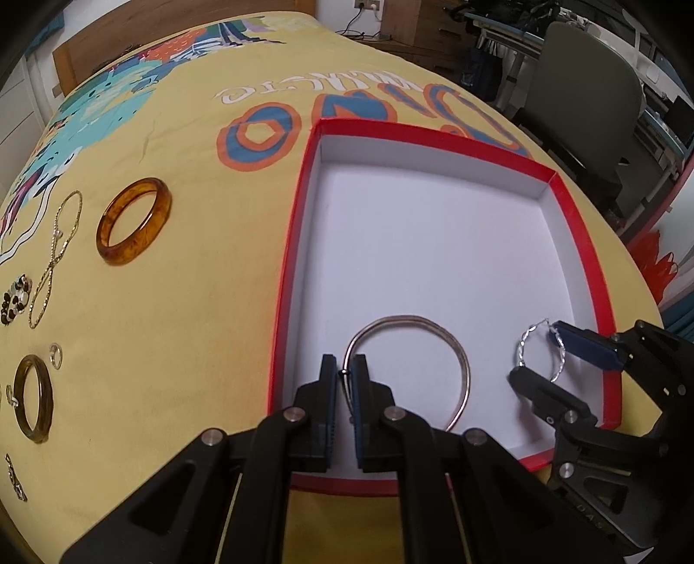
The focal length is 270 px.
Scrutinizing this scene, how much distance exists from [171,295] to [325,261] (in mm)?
93

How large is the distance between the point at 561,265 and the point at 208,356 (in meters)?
0.252

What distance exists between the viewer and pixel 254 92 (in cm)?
25.7

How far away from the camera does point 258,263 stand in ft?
0.476

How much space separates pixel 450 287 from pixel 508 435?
0.095 metres

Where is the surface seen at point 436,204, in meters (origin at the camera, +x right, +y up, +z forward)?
(0.067, 0.064, 0.178)

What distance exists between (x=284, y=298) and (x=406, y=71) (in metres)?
0.491

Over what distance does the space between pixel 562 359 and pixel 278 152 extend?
26.5 centimetres

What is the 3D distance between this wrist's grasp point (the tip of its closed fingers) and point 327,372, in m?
0.027

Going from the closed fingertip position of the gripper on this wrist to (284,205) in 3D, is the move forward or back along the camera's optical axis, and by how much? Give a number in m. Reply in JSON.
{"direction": "forward", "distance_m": 0.036}

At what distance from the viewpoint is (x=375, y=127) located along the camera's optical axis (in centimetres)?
15.8

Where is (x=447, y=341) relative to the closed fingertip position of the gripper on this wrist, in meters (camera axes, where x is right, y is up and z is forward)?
(0.056, 0.009, 0.004)

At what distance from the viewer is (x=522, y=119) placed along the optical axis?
2.117 ft

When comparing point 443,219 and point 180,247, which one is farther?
point 443,219

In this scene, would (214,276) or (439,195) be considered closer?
(214,276)

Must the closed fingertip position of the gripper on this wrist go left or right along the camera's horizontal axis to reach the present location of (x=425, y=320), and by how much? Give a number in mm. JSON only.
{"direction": "right", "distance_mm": 44}

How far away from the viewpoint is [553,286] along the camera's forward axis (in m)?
0.154

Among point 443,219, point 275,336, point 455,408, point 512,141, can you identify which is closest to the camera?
point 275,336

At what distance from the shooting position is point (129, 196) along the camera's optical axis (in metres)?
0.159

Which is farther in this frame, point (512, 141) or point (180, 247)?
point (512, 141)

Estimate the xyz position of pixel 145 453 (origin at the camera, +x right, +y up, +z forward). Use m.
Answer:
(-0.104, -0.084, 0.091)

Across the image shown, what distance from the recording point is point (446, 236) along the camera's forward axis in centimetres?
16.6

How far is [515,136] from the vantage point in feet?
0.883

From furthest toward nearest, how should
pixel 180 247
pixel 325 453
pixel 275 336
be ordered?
pixel 180 247, pixel 275 336, pixel 325 453

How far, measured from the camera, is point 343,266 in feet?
0.494

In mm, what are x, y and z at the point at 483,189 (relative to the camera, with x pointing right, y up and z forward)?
(117, 86, 188)

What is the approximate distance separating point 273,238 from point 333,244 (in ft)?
0.120
